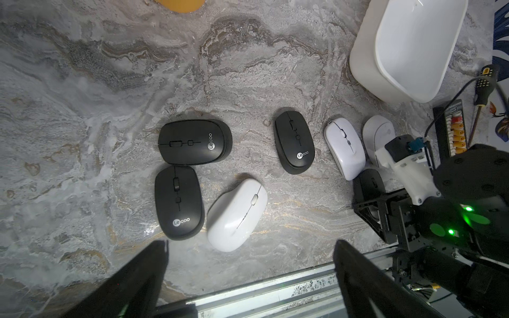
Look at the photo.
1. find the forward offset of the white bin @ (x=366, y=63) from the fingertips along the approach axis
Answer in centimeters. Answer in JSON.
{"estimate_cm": 25.6}
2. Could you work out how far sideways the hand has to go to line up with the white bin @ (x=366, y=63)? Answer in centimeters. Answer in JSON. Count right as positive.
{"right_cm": 18.7}
